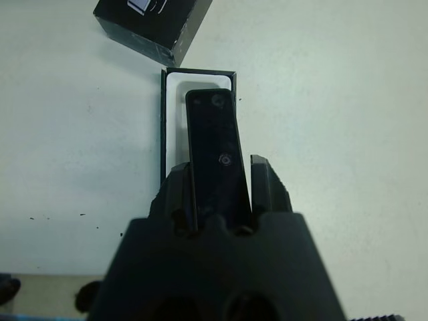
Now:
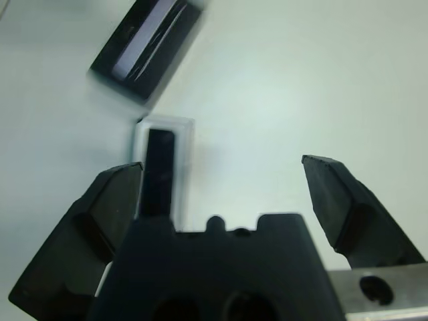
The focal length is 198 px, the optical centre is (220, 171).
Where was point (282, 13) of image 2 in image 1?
out of view
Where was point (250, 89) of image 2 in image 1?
[315, 23]
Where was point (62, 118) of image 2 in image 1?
[71, 81]
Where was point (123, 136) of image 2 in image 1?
[146, 100]
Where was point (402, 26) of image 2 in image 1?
out of view
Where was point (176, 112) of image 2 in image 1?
[213, 62]
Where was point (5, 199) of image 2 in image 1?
[17, 185]
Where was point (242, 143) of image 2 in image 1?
[304, 102]
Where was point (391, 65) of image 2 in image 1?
out of view
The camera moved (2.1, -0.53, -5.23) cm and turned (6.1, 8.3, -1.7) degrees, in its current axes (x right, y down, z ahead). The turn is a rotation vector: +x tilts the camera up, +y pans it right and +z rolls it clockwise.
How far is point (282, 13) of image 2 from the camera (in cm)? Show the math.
Same point in image 1: out of view, so can't triangulate
Depth: about 24.6 cm
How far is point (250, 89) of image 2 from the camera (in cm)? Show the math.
Same point in image 1: (315, 23)
Lens distortion: small
Corrected for the turn = (315, 23) rotated by (-6.1, -8.3, 1.7) degrees = (280, 62)
Parallax in x = 280 - 250 = 30 px
Pixels from centre = 280 - 220 = 60 px
Depth = (focal length * move right - pixels from centre * move ahead) / parallax = (198 * 2.1 - 60 * (-5.23)) / 30 = (415.8 - (-313.8)) / 30 = 729.6 / 30 = 24.3 cm
